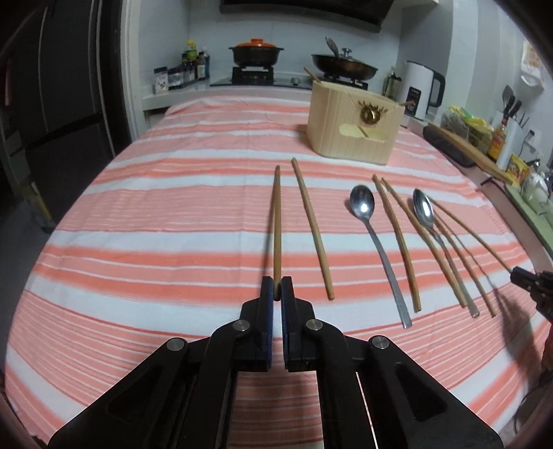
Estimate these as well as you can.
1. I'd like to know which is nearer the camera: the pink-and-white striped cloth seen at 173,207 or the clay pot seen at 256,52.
the pink-and-white striped cloth
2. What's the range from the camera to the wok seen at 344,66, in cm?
62 centimetres
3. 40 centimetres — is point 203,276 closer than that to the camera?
yep
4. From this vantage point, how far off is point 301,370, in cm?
6 centimetres
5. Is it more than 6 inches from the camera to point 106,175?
yep
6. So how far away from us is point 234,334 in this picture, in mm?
69 millimetres
